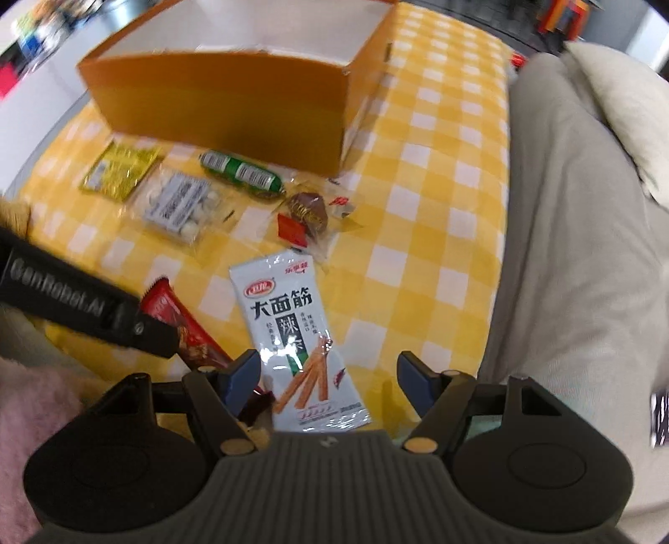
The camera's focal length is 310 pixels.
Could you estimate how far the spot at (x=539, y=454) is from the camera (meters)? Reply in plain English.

The spot at (x=539, y=454) is at a depth of 0.047 meters.

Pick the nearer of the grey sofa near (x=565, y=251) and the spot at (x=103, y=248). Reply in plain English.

Looking at the grey sofa near (x=565, y=251) and the spot at (x=103, y=248), what sits nearer the lens is the spot at (x=103, y=248).

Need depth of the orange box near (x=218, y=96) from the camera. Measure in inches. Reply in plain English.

Looking through the camera, the orange box near (x=218, y=96) is about 8.0 inches away.

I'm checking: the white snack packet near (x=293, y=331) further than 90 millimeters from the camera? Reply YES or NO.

YES

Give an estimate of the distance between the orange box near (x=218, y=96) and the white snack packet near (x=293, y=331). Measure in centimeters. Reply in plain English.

distance from the orange box near (x=218, y=96) to the white snack packet near (x=293, y=331) is roughly 18.9 centimeters

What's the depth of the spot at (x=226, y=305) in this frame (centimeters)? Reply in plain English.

Along the camera's viewing axis, the spot at (x=226, y=305) is 22.1 centimeters out.

